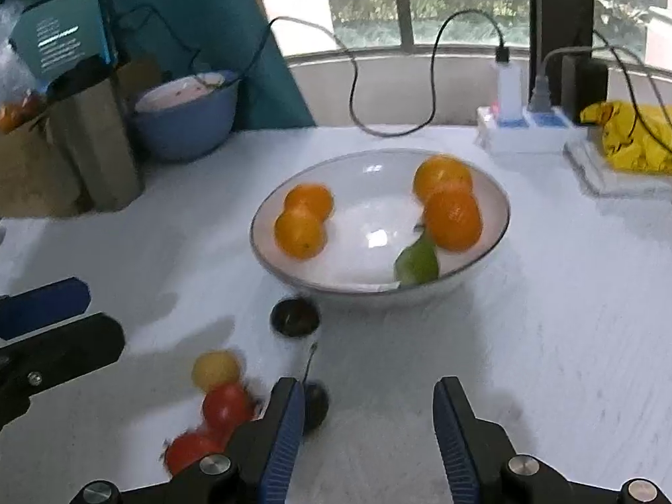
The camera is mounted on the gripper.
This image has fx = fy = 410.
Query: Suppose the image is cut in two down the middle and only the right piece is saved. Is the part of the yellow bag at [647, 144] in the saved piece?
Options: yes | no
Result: yes
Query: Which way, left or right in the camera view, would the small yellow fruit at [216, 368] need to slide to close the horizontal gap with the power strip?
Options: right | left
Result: right
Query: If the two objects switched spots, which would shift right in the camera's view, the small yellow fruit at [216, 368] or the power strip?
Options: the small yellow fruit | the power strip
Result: the small yellow fruit
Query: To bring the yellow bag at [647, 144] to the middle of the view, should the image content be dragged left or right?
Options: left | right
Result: left
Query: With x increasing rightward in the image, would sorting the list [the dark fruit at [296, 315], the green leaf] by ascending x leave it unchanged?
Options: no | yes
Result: yes
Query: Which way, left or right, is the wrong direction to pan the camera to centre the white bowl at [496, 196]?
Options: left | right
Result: left
